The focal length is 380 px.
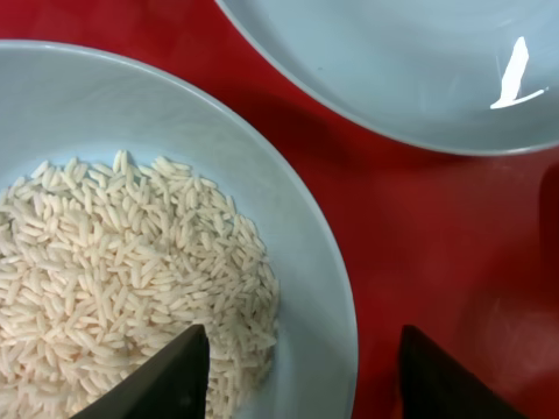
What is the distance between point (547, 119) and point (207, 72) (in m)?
0.109

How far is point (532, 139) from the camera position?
0.110 meters

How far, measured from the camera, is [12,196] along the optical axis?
0.350 feet

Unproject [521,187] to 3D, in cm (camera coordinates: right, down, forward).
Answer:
(8.6, -0.8, 12.8)

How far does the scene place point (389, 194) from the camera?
0.124m

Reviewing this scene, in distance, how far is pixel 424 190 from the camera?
0.125 m

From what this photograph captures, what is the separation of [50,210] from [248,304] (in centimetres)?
6.0

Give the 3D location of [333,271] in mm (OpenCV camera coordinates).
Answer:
(12, 14, 83)

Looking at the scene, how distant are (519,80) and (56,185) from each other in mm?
148

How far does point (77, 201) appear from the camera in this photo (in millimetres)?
108

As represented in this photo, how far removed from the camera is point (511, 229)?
0.422 feet

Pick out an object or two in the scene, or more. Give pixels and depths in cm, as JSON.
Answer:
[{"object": "rice bowl", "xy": [108, 105], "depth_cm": 9.3}, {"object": "plate", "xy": [423, 58], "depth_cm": 12.0}]

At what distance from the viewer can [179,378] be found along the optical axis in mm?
76

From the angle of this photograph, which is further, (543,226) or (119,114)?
(543,226)

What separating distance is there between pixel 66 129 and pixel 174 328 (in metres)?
0.060

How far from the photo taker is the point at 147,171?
0.361 feet
